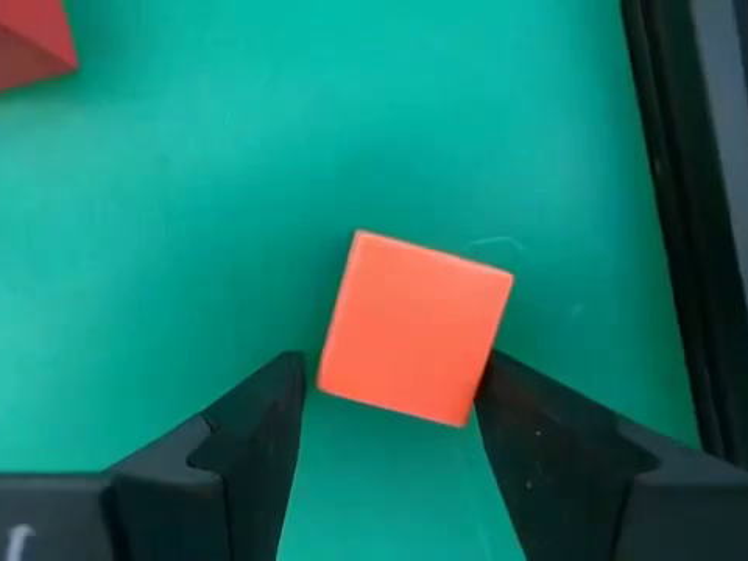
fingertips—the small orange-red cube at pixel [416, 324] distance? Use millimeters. 23mm.
